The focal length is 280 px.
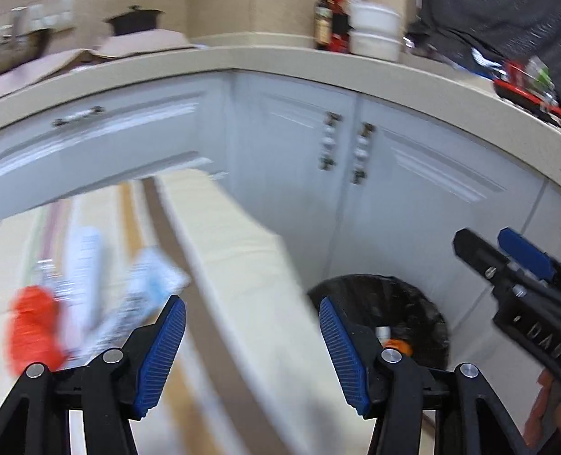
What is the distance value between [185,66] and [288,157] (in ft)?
1.11

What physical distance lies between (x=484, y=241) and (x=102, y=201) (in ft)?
1.36

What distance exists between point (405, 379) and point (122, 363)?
0.08 meters

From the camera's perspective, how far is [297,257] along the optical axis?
784 mm

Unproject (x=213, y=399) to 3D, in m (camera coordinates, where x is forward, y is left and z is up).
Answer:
(0.152, 0.041, -0.111)

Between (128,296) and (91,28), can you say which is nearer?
(128,296)

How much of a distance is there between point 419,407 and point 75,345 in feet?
0.66

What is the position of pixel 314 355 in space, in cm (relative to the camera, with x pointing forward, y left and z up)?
(18.5, -2.6, -9.1)

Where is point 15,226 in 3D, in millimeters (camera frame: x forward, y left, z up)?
(270, 379, 4)

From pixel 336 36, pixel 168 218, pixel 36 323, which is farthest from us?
pixel 336 36

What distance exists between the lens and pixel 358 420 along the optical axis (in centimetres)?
14.5

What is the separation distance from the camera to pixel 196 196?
0.35 m

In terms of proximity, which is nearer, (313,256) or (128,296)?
(128,296)

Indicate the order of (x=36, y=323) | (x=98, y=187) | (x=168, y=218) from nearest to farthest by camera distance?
(x=36, y=323), (x=168, y=218), (x=98, y=187)

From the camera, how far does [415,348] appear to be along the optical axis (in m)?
0.43

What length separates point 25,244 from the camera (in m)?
0.24

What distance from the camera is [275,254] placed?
0.27 metres

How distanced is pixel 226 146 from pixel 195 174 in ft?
1.41

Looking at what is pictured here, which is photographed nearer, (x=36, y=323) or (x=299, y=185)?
(x=36, y=323)

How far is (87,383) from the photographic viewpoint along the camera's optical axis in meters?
0.06

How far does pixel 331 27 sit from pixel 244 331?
0.93m

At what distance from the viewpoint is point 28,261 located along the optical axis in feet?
0.73

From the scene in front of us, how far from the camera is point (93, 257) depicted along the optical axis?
20.5 cm
